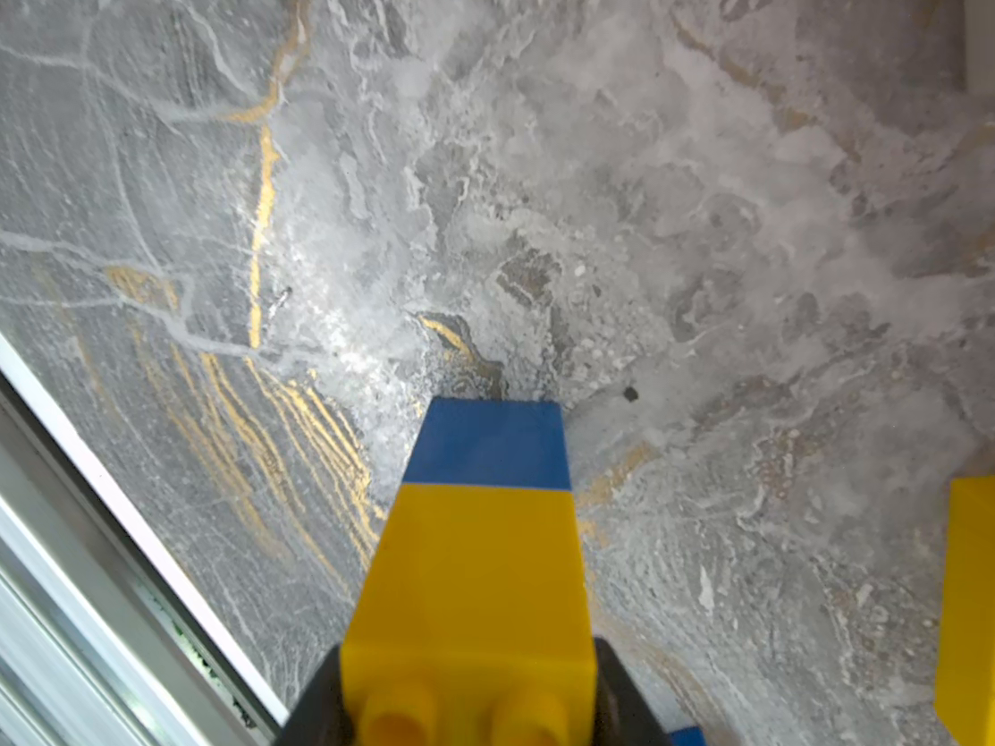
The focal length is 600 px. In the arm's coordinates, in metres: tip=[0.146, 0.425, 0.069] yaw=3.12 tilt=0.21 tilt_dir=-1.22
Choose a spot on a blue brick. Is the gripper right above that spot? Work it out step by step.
Blue brick: pixel (486, 442)
Spot straight below the gripper: (479, 678)
Offset right in the picture ≈ -0.001 m
Offset up in the picture ≈ 0.021 m
Picture right, in the arm's axes = (cos(yaw), sin(yaw)) = (cos(3.12), sin(3.12)) = (-1.000, 0.022)
Picture up, in the arm's axes = (-sin(yaw), cos(yaw)) = (-0.022, -1.000)
Move = offset right × picture right + offset up × picture up = -0.001 × (-1.000, 0.022) + 0.021 × (-0.022, -1.000) = (0.001, -0.021) m
New position = tip + move = (0.146, 0.425) + (0.001, -0.021) = (0.147, 0.404) m
Distance to move = √(0.001² + (-0.021)²) = 0.021 m
Lined up (within 0.02 m)? 0.021 ≥ 0.02, so no
